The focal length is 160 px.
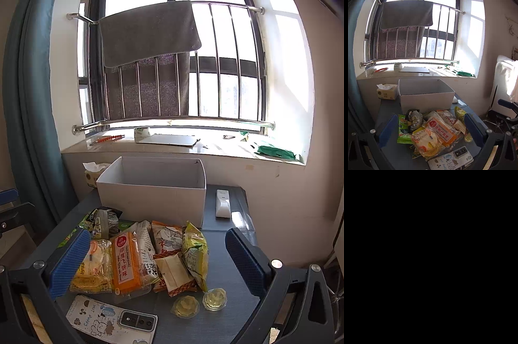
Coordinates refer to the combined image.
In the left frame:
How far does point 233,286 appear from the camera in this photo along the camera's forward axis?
0.802 feet

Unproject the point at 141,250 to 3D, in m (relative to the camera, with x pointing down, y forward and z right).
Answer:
(0.149, 0.281, -0.056)

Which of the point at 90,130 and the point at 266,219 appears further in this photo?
the point at 90,130

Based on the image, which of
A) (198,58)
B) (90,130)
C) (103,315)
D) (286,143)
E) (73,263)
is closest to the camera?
(73,263)

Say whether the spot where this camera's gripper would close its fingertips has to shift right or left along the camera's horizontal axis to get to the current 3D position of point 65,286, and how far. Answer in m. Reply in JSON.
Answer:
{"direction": "left", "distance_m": 0.045}

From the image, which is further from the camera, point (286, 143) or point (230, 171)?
point (286, 143)

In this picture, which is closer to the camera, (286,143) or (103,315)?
(103,315)

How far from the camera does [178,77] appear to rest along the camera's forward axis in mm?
882

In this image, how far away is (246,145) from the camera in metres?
0.735

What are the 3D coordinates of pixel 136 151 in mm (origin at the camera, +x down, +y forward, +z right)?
(-85, 650, -145)

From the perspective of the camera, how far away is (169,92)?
0.937 m

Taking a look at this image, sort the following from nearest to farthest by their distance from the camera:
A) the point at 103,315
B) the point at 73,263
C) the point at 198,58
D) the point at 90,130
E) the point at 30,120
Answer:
the point at 73,263 → the point at 103,315 → the point at 30,120 → the point at 198,58 → the point at 90,130

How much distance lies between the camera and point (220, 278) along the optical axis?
0.874ft

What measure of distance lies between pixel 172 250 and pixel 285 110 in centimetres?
88.1

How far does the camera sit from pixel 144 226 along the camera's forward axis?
34.1cm

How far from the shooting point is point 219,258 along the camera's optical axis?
1.034 ft

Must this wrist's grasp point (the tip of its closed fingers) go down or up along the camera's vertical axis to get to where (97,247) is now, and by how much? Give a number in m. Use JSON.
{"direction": "down", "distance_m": 0.092}

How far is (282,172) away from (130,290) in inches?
25.72

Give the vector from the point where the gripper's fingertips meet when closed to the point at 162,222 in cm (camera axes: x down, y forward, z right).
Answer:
(8.6, 28.9, -1.3)

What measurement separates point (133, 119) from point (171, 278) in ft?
3.271

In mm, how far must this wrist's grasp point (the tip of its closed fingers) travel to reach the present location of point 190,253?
155

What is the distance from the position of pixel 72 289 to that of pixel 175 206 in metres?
0.298

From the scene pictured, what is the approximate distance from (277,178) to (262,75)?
73.4 cm

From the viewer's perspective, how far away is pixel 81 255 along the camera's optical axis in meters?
0.083

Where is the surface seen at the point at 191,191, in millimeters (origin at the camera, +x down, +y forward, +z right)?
(42, 365, 44)

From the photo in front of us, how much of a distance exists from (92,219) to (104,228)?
0.045 meters

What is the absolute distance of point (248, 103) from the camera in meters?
0.904
